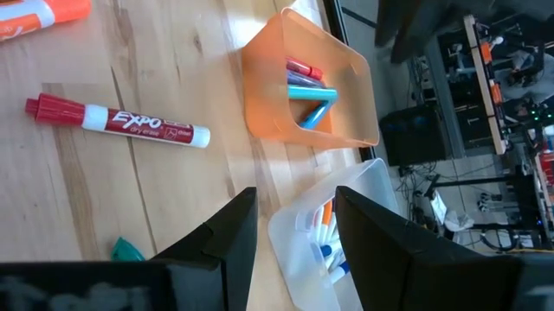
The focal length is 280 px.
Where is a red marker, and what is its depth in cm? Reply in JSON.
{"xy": [54, 111], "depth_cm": 16.7}
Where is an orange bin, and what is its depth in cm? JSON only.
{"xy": [291, 38], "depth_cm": 31.8}
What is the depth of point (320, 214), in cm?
34.7
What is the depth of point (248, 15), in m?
0.34
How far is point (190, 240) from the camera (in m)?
0.07
